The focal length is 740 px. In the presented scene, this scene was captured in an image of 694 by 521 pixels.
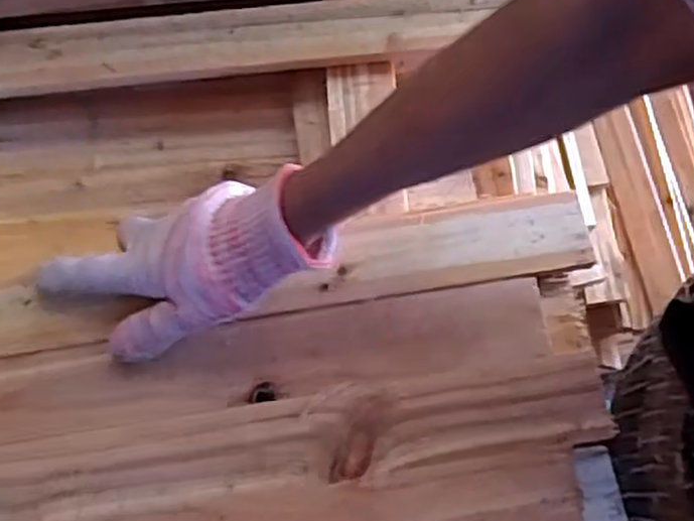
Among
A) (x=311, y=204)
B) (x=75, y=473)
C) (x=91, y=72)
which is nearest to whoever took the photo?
(x=311, y=204)

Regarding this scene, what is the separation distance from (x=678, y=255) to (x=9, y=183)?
0.852 metres

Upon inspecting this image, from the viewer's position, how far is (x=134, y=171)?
0.571 m

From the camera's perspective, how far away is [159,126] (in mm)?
587

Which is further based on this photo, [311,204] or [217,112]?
[217,112]

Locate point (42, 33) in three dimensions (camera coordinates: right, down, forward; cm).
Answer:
(-23.6, -17.6, 55.7)

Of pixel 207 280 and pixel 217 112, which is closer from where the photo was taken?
pixel 207 280

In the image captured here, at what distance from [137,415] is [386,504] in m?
0.157

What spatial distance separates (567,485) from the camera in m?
0.442

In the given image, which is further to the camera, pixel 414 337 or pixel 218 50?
pixel 218 50

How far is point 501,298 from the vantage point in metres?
0.477

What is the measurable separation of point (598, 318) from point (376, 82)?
1.761 ft

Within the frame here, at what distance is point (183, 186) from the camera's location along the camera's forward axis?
22.55 inches

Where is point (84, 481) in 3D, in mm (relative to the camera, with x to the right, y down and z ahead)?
(-154, 127, 453)

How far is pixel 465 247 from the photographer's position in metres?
0.484

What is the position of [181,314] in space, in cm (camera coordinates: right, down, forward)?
(-9.8, 3.1, 44.7)

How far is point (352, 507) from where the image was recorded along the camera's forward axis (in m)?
0.444

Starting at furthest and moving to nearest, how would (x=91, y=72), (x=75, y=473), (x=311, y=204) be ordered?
(x=91, y=72)
(x=75, y=473)
(x=311, y=204)

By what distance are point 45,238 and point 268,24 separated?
0.766 feet

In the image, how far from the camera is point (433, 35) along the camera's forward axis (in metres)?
0.549

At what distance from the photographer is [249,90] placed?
0.586 metres

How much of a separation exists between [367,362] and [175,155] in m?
0.236

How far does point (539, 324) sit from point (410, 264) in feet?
0.293
